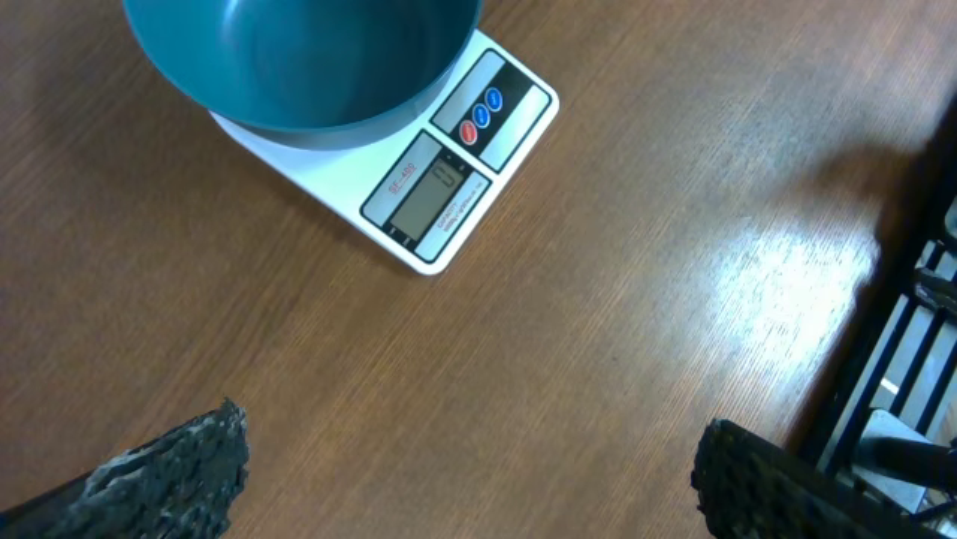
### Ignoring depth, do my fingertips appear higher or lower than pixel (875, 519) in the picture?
higher

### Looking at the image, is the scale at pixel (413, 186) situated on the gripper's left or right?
left

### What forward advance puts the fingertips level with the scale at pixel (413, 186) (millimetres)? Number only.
222

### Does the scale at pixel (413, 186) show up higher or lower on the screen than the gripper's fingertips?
higher

